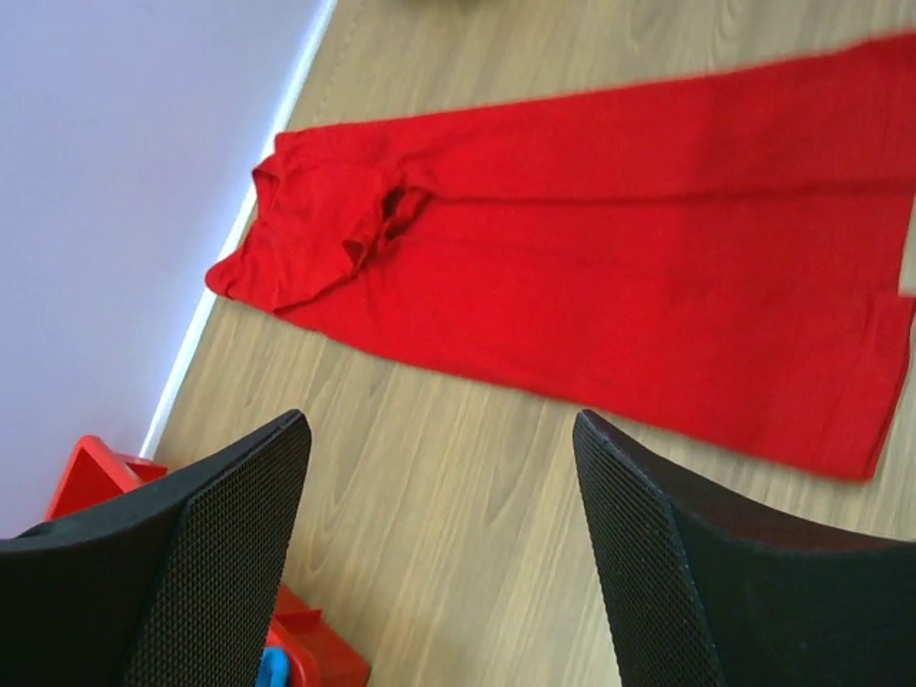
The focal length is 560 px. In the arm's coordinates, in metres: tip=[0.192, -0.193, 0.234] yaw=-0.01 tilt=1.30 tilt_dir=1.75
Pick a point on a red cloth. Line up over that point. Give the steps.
Red cloth: at (669, 254)
Going straight down, the gripper lands at: (674, 496)
Error right in the image ≈ 0.017 m
Error up in the image ≈ 0.151 m
Image right, in the arm's axes = (cos(yaw), sin(yaw)) = (cos(-0.01), sin(-0.01)) = (1.000, -0.010)
Image up, in the arm's axes = (-sin(yaw), cos(yaw)) = (0.010, 1.000)
Move = error right · image right + error up · image up = 0.017 · (1.000, -0.010) + 0.151 · (0.010, 1.000) = (0.019, 0.151) m
Target = tip + move = (0.192, -0.193) + (0.019, 0.151) = (0.211, -0.042) m
Distance to move = √(0.019² + 0.151²) = 0.152 m
Lined up to begin with (within 0.02 m)? 0.152 ≥ 0.02, so no
